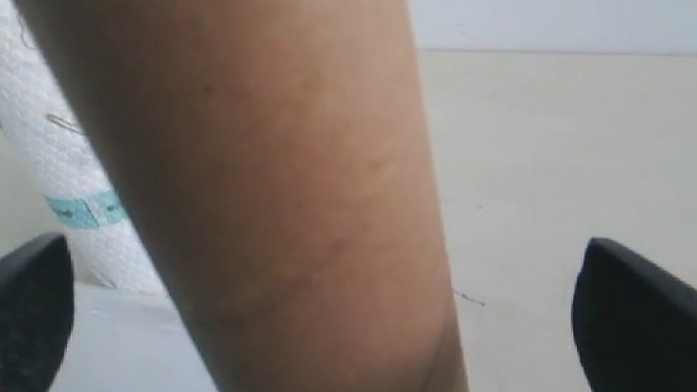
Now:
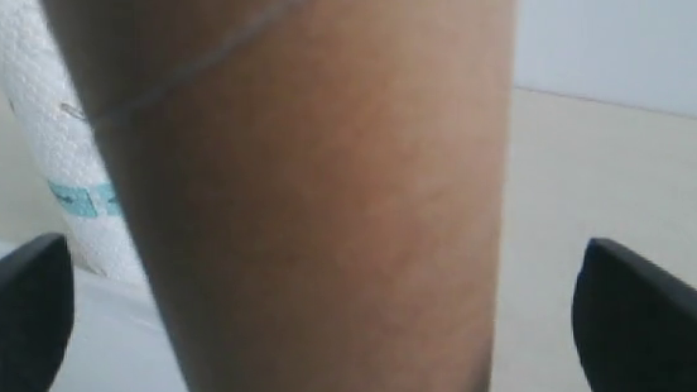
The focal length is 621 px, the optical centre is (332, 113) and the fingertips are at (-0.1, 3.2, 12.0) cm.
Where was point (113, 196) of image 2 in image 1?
[111, 201]
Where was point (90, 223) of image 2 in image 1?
[92, 234]
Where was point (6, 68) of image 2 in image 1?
out of view
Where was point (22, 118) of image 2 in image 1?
[10, 135]
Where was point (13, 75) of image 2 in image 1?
out of view
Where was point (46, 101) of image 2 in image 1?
[31, 114]
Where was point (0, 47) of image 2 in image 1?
out of view
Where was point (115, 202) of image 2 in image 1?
[116, 209]
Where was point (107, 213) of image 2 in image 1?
[109, 221]
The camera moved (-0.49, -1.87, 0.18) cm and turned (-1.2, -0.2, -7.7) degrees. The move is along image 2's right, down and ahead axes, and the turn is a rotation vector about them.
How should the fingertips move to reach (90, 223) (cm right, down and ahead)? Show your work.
Match in image 1: (92, 234)
Lens distortion: small
Corrected for the turn = (92, 234) rotated by (1.2, 0.2, 7.7) degrees = (82, 188)
Disparity in y = 188 - 223 = -35 px
Pixels from centre = 188 - 113 = 75 px
Depth = (focal length * move down - pixels from centre * move ahead) / disparity = (621 * (-1.87) - 75 * 0.18) / (-35) = (-1161.27 - 13.5) / (-35) = -1174.77 / (-35) = 33.6 cm
Right of the camera = (x - centre x) * depth / focal length = (90 - 332) * 33.6 / 621 = -13.1 cm
Down from the camera = (y - centre y) * depth / focal length = (223 - 113) * 33.6 / 621 = 6.0 cm
From the fingertips = (right, down, depth) - fingertips = (-13.1, 6.0, 33.6) - (-0.1, 3.2, 12.0) = (-13.0, 2.8, 21.6) cm
Between the fingers? no
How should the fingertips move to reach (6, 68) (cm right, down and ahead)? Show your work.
Match in image 1: out of view, so can't triangulate
Estimated depth: about 28.2 cm
Right of the camera: about -14.6 cm
Down from the camera: about -2.0 cm
From the fingertips = (right, down, depth) - fingertips = (-14.6, -2.0, 28.2) - (-0.1, 3.2, 12.0) = (-14.5, -5.2, 16.2) cm
Between the fingers? no
